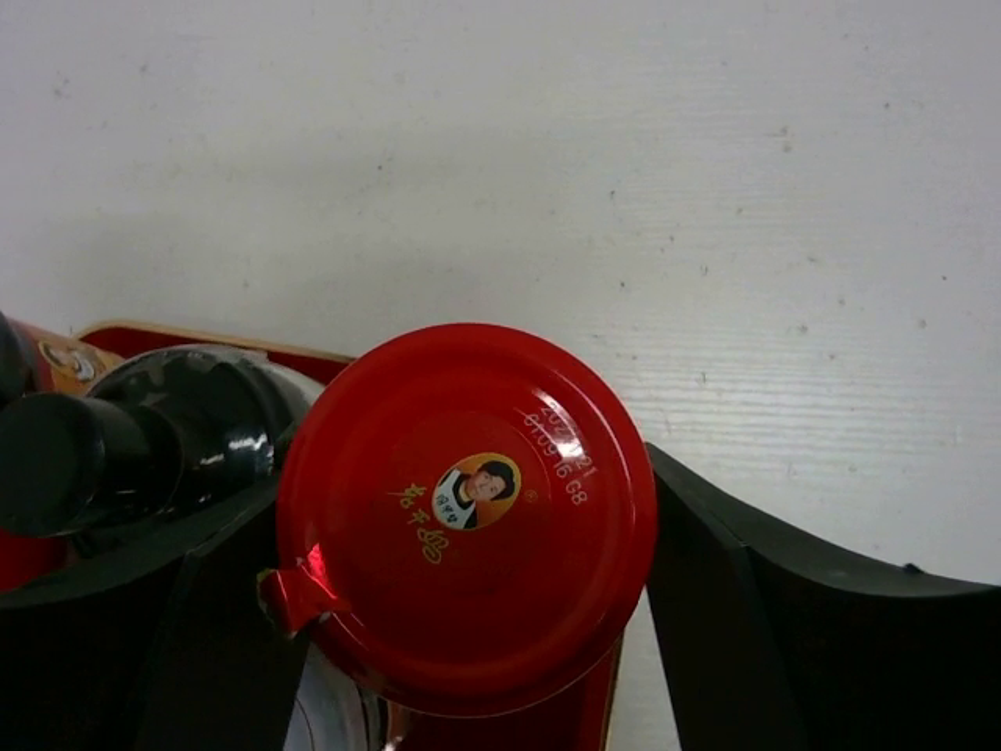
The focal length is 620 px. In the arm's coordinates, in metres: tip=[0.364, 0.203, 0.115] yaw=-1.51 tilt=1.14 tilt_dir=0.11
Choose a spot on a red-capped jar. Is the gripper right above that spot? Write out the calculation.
Red-capped jar: pixel (466, 501)
Spot straight below the gripper: (482, 460)
Offset right in the image ≈ 0.003 m
Offset up in the image ≈ -0.012 m
Image right, in the arm's axes = (cos(yaw), sin(yaw)) = (cos(-1.51), sin(-1.51)) = (0.061, -0.998)
Image up, in the arm's axes = (-sin(yaw), cos(yaw)) = (0.998, 0.061)
Move = offset right × image right + offset up × image up = 0.003 × (0.061, -0.998) + (-0.012) × (0.998, 0.061) = (-0.012, -0.004) m
Goal = tip + move = (0.364, 0.203) + (-0.012, -0.004) = (0.352, 0.199) m
Distance to move = √((-0.012)² + (-0.004)²) = 0.013 m
Lined up (within 0.02 m)? 0.013 < 0.02, so yes
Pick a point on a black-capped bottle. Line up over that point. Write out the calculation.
Black-capped bottle: pixel (182, 426)
Spot straight below the gripper: (482, 460)
Offset right in the image ≈ -0.056 m
Offset up in the image ≈ 0.003 m
Image right, in the arm's axes = (cos(yaw), sin(yaw)) = (cos(-1.51), sin(-1.51)) = (0.061, -0.998)
Image up, in the arm's axes = (-sin(yaw), cos(yaw)) = (0.998, 0.061)
Move = offset right × image right + offset up × image up = -0.056 × (0.061, -0.998) + 0.003 × (0.998, 0.061) = (0.000, 0.056) m
Goal = tip + move = (0.364, 0.203) + (0.000, 0.056) = (0.364, 0.259) m
Distance to move = √(0.000² + 0.056²) = 0.056 m
Already lined up (within 0.02 m)? 0.056 ≥ 0.02, so no
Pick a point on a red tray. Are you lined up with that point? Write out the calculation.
Red tray: pixel (568, 720)
Spot straight below the gripper: (482, 460)
Offset right in the image ≈ 0.017 m
Offset up in the image ≈ -0.079 m
Image right, in the arm's axes = (cos(yaw), sin(yaw)) = (cos(-1.51), sin(-1.51)) = (0.061, -0.998)
Image up, in the arm's axes = (-sin(yaw), cos(yaw)) = (0.998, 0.061)
Move = offset right × image right + offset up × image up = 0.017 × (0.061, -0.998) + (-0.079) × (0.998, 0.061) = (-0.078, -0.022) m
Goal = tip + move = (0.364, 0.203) + (-0.078, -0.022) = (0.286, 0.181) m
Distance to move = √((-0.078)² + (-0.022)²) = 0.081 m
Lined up (within 0.02 m)? 0.081 ≥ 0.02, so no
